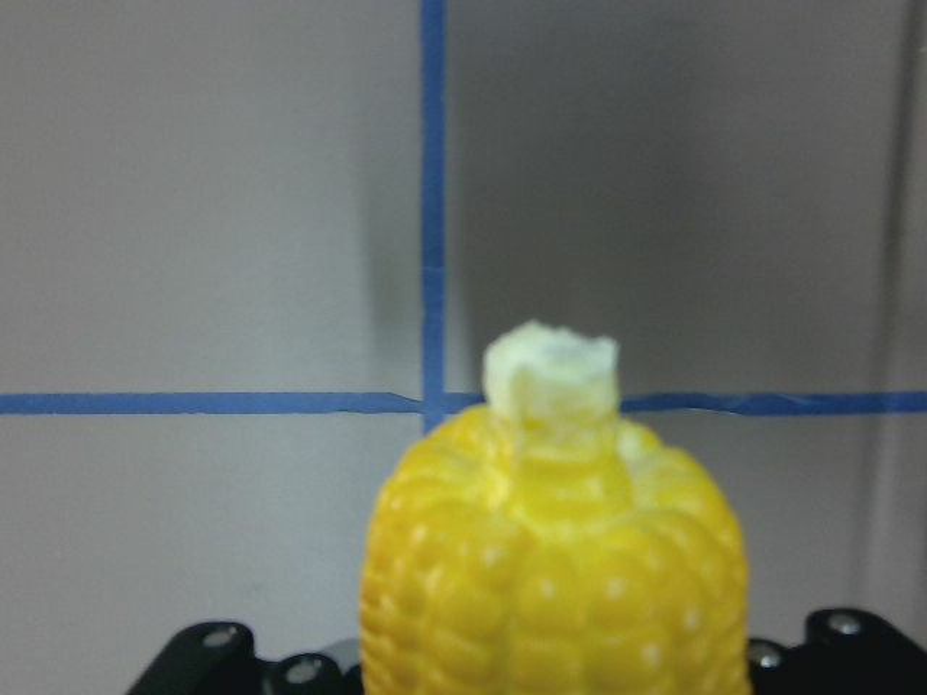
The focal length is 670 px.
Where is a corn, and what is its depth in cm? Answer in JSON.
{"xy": [555, 553], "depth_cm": 10.4}
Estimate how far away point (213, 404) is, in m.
0.300
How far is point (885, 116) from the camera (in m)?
0.272
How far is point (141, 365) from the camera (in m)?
0.297
